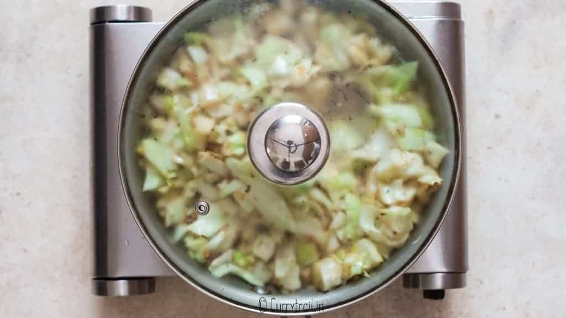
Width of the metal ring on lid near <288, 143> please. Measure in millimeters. Approximately 59 millimeters.
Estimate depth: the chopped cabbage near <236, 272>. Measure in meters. It's 0.78 meters away.
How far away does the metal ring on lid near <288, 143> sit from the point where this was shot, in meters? I'd say 0.74 meters.
